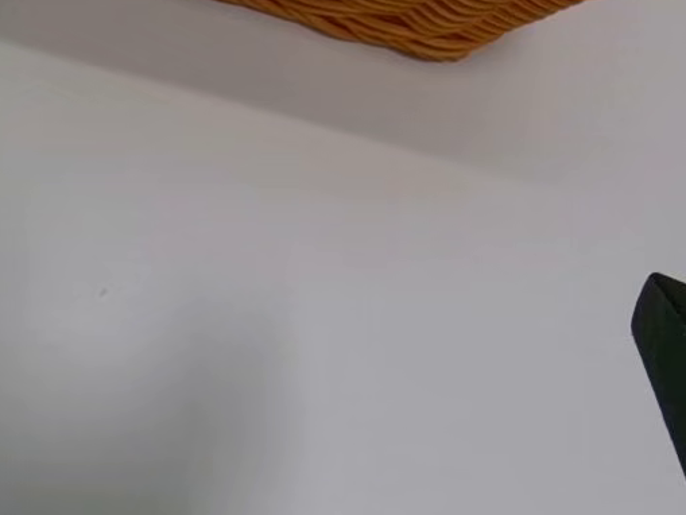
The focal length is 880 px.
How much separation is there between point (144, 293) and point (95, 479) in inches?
2.24

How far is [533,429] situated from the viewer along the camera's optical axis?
277mm

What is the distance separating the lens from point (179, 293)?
0.254 meters

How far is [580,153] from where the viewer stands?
1.110 feet

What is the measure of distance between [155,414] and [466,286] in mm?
113

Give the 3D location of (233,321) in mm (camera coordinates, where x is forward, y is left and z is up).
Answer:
(256, 33, -19)

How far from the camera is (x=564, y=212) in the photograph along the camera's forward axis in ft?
1.058

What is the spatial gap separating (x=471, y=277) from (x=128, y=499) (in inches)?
5.29

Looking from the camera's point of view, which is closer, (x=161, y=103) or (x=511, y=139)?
(x=161, y=103)

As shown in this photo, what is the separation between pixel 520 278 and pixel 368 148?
0.067 metres

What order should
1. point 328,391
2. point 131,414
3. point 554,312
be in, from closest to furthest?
1. point 131,414
2. point 328,391
3. point 554,312

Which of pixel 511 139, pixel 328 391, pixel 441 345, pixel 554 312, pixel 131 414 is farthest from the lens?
pixel 511 139

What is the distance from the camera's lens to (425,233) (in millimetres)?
296

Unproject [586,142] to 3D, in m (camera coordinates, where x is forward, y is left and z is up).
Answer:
(0.342, -0.088, 0.041)

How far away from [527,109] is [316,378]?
142 mm

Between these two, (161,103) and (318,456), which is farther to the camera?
(161,103)

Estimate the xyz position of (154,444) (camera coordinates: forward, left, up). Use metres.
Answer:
(0.231, 0.051, -0.051)

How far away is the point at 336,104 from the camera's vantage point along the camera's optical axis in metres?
0.308

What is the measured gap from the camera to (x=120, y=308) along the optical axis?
0.804 ft

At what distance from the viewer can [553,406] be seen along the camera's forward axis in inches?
11.15

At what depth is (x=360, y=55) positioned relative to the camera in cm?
32.2

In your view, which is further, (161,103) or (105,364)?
(161,103)

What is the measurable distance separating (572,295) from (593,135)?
0.234 ft
